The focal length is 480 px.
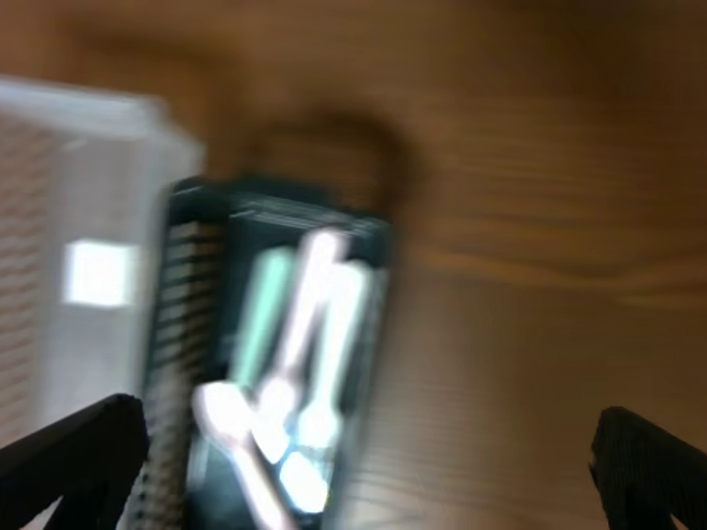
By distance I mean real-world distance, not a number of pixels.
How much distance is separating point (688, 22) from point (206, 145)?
0.343 meters

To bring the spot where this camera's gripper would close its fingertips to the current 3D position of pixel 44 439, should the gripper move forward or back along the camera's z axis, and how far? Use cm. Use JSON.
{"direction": "back", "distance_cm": 2.0}

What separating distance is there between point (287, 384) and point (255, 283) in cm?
7.6

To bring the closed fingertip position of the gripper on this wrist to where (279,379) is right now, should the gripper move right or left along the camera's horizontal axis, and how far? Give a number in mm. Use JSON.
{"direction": "left", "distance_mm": 55}

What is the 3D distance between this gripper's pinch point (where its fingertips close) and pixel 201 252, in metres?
0.256

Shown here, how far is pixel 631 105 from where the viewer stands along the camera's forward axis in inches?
12.71

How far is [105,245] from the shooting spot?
353 millimetres

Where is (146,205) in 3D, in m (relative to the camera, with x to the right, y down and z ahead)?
(-0.149, -0.043, 0.348)

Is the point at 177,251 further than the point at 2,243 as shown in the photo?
No

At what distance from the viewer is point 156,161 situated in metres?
0.345

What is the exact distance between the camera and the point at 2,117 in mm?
349

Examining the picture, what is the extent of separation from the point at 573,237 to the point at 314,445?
23.8cm

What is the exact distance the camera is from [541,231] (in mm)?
335

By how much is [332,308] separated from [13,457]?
266 mm

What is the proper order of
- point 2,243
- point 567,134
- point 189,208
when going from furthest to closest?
point 2,243, point 567,134, point 189,208

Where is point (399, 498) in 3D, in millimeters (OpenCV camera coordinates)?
(36, 177, 361)

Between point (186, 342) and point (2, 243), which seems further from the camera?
point (2, 243)

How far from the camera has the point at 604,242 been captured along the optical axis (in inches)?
13.12

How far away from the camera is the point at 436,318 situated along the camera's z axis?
0.346m

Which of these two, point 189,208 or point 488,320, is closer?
point 189,208

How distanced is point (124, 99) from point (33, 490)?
335 mm

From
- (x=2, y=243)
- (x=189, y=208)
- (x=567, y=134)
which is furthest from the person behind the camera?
(x=2, y=243)

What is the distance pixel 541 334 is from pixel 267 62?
27.5 centimetres

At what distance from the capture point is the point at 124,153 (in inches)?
13.61

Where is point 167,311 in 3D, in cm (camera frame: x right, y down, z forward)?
(-11.7, 2.9, 30.3)

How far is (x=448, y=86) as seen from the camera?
1.080ft

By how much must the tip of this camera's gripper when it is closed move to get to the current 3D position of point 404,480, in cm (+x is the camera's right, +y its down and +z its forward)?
(3.6, 12.9, 26.5)
